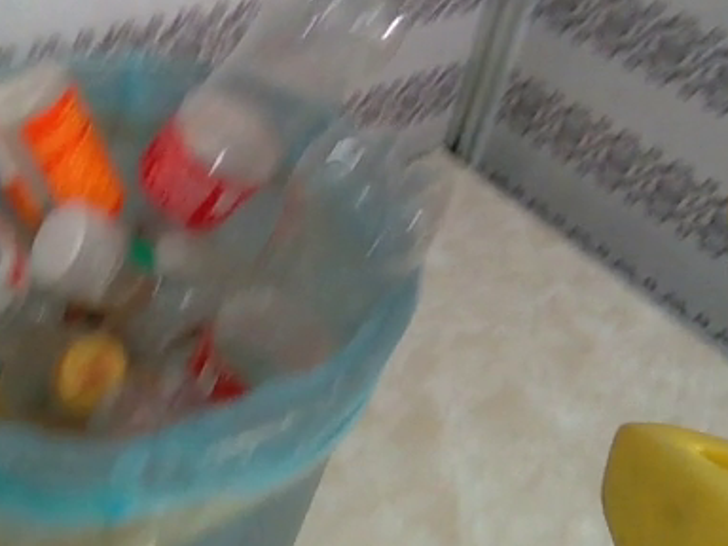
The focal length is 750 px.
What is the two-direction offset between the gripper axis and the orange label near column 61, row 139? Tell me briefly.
Move 0.102 m to the left and 0.070 m down.

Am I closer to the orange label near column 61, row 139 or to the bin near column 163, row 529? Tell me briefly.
It would be the bin.

